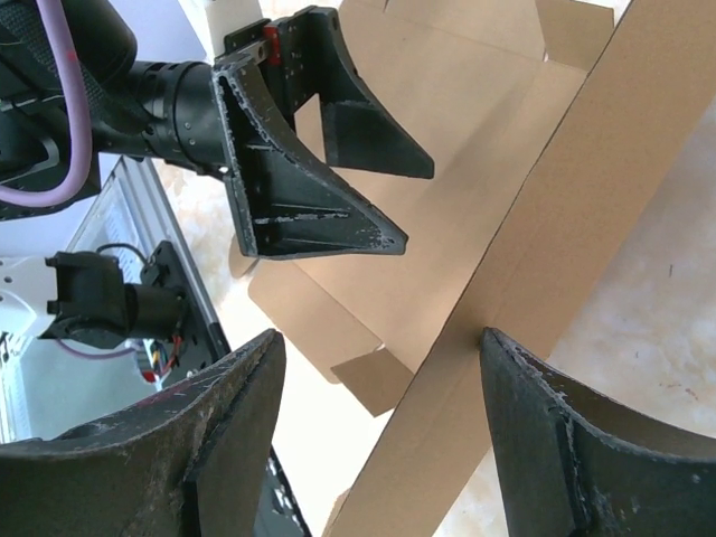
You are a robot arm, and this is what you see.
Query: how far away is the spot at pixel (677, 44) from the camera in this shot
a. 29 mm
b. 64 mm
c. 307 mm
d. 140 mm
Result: d
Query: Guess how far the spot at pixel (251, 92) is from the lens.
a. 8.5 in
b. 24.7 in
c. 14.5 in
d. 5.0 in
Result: a
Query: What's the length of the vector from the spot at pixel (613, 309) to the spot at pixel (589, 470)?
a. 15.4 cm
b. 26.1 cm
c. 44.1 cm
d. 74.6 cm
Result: b
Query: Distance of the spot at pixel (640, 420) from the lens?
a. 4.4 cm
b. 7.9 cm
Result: b
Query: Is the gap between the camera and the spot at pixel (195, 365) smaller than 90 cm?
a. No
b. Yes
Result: b
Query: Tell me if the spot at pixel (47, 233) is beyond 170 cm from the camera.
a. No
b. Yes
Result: a
